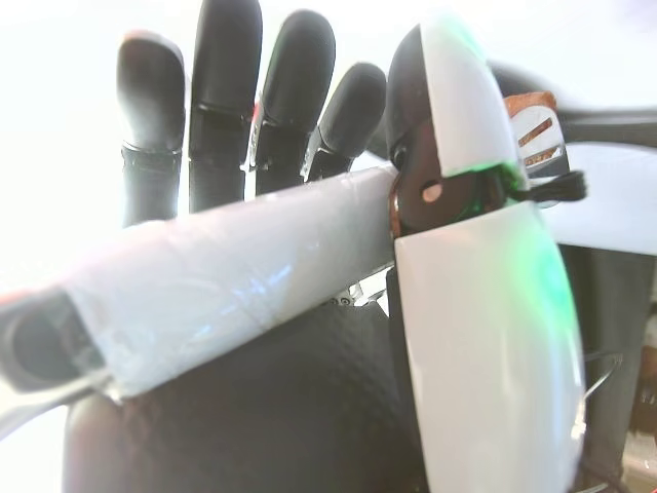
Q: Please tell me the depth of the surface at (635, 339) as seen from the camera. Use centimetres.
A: About 89.4cm.
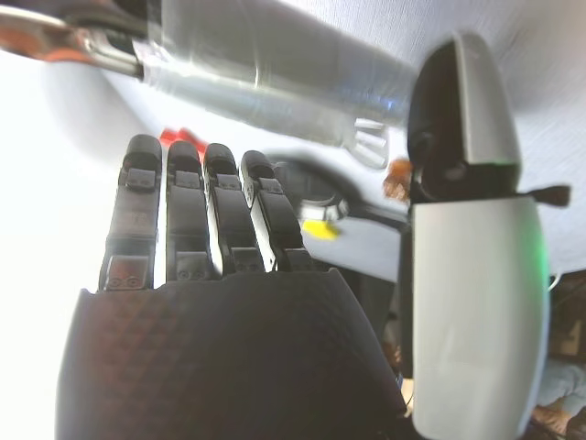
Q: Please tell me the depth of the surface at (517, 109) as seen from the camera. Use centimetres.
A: About 17.3cm.
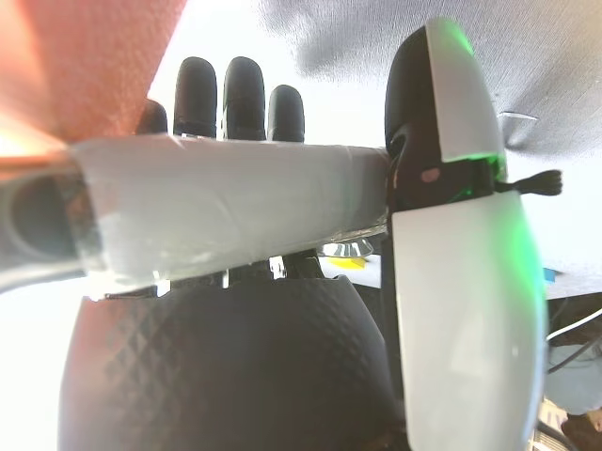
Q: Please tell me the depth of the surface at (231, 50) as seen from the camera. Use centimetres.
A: About 13.9cm.
